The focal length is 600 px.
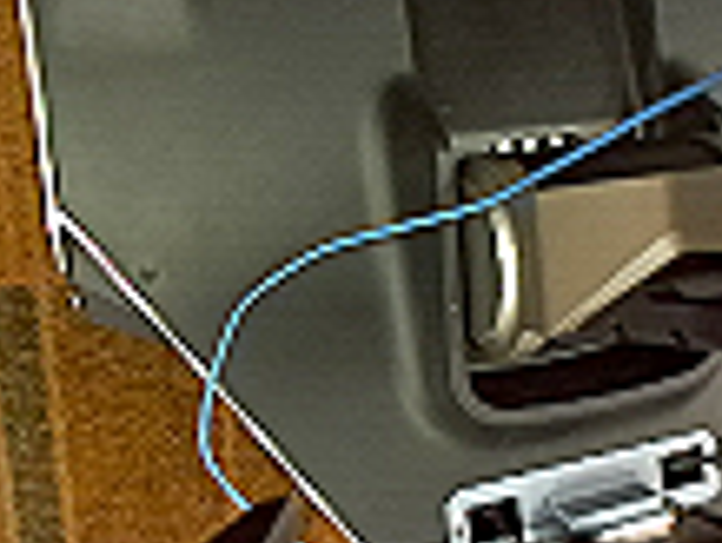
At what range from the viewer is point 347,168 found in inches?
14.92

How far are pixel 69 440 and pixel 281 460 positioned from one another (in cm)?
39.0

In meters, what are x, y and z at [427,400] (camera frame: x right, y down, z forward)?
(0.043, 0.084, 0.390)

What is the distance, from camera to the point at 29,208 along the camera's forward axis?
61.8 centimetres

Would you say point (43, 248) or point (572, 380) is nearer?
point (572, 380)

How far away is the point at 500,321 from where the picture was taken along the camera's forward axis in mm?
328

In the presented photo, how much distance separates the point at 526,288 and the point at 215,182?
0.638 ft

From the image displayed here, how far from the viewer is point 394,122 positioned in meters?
0.379

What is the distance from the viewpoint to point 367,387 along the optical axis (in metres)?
0.383

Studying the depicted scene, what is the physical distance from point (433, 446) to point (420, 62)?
263 mm

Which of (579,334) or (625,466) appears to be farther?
(625,466)

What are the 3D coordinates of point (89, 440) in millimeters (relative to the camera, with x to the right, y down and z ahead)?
(-293, 183, 664)

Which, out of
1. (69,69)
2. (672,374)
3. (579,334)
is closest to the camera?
(579,334)

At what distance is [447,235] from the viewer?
1.148ft

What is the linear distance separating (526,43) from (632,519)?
0.353m

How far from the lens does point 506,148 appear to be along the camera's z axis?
1.387ft

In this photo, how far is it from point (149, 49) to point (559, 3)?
0.971 feet

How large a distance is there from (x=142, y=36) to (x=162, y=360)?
1.311ft

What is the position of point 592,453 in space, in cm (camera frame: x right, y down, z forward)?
(16.6, 13.1, 42.6)

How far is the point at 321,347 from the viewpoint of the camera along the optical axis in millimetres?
377

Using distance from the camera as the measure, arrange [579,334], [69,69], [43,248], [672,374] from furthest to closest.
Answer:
[43,248] > [672,374] > [69,69] > [579,334]

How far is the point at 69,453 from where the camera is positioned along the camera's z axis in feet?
2.172

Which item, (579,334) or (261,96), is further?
(261,96)
